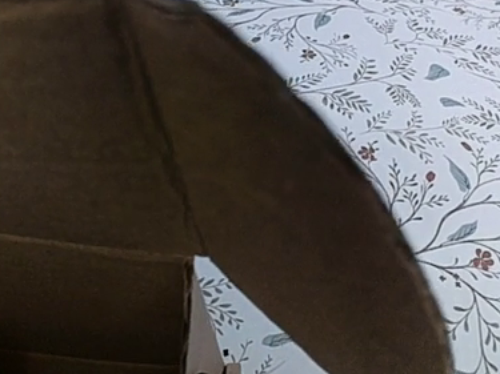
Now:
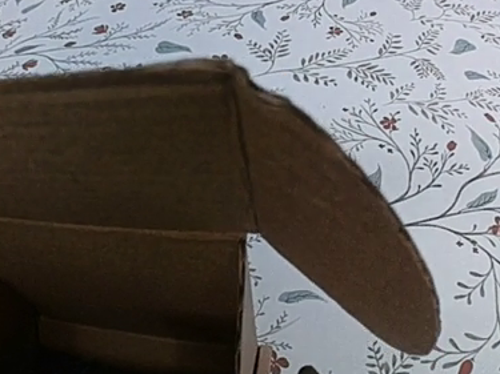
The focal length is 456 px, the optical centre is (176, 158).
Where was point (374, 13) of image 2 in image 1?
[347, 36]
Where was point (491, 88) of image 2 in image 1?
[466, 115]
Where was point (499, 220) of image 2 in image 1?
[480, 252]
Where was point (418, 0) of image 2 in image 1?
[390, 23]
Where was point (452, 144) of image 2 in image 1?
[431, 174]
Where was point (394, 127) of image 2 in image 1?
[372, 157]
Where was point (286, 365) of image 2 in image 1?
out of view
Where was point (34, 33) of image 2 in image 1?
out of view
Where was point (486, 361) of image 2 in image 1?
out of view
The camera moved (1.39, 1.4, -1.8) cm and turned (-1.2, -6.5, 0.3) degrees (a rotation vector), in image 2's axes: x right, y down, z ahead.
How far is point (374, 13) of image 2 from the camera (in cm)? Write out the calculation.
Same point in image 1: (347, 36)
Lens distortion: too large to triangulate
Estimated depth ≈ 37.8 cm
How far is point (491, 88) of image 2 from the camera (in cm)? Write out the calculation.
Same point in image 1: (466, 115)
Lens distortion: too large to triangulate
Estimated depth ≈ 29.9 cm
